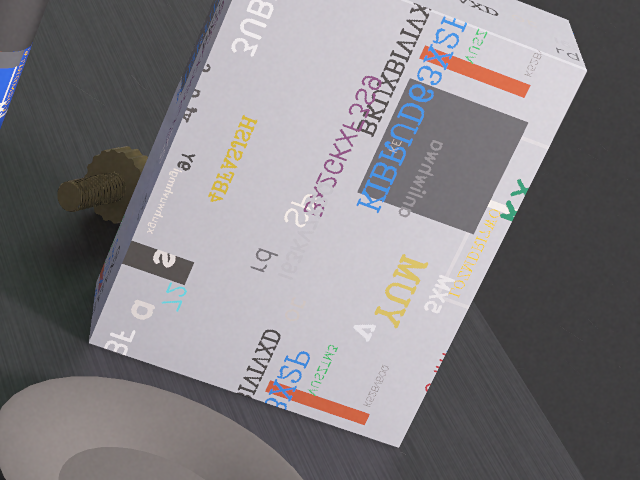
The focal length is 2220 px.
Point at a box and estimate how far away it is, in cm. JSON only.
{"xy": [333, 197], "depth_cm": 99.2}
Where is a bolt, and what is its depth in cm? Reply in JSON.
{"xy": [105, 184], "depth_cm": 111.4}
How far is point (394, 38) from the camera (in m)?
0.958
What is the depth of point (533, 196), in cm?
395.6
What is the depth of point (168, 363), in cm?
102.7
